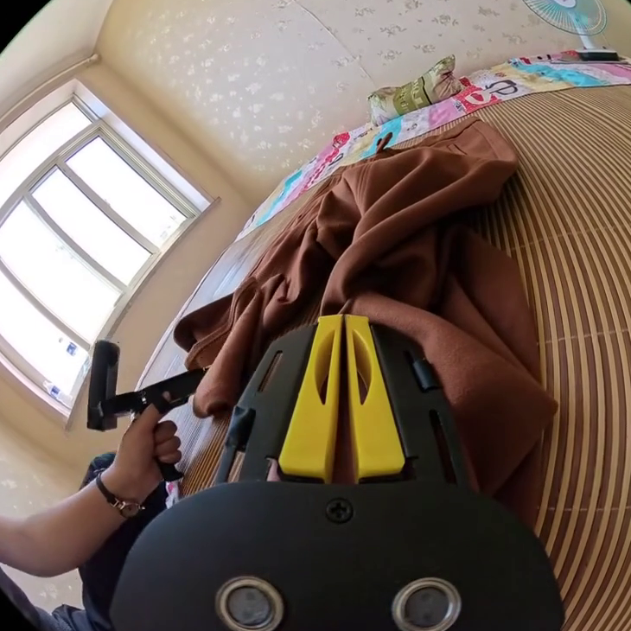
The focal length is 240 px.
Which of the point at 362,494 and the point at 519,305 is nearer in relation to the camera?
the point at 362,494

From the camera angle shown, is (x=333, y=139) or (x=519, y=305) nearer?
(x=519, y=305)

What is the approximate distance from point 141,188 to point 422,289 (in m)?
2.118

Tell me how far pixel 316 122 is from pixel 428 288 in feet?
4.570

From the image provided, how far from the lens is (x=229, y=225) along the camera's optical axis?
1596mm

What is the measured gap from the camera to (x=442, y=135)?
30.9 cm

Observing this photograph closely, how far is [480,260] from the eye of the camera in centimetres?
13.2

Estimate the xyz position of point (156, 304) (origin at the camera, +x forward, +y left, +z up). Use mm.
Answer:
(1268, 943, 69)

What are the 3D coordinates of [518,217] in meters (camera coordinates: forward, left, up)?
(0.133, -0.150, 0.076)

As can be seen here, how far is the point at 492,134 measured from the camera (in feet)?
0.683

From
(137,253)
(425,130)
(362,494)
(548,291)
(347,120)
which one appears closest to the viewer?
(362,494)

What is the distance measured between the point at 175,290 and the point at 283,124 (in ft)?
3.819

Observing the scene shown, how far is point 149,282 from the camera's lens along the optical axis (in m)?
1.260

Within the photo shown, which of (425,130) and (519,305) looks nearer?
(519,305)

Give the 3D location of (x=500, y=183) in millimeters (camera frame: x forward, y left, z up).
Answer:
(138, -141, 105)

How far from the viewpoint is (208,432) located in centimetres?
22.7

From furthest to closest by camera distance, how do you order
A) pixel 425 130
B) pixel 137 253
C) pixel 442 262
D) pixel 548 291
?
pixel 137 253 → pixel 425 130 → pixel 442 262 → pixel 548 291

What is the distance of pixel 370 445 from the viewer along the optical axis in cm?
6.1

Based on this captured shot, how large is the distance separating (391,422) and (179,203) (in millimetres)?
2042

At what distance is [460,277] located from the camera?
0.138m

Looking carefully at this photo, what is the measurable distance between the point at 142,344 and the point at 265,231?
3.411 ft

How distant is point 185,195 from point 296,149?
2.995 ft

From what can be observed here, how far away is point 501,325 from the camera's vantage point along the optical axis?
10.4 cm
